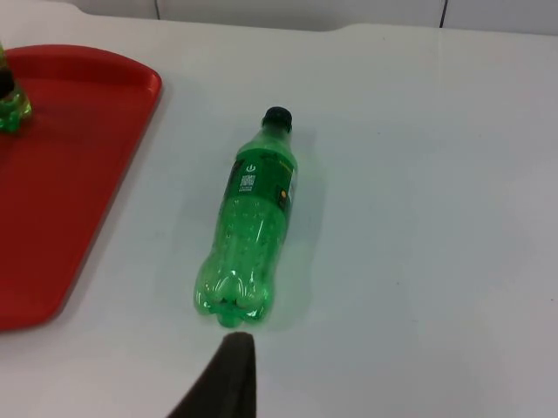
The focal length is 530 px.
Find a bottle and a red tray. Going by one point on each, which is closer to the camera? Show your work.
Bottle: pixel (235, 276), depth ≈ 41.2 cm
Red tray: pixel (64, 165), depth ≈ 56.3 cm
Compare the depths: 41.2 < 56.3
Closer: bottle
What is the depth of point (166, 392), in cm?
40.3
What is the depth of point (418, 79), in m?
0.65
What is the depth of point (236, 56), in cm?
69.4
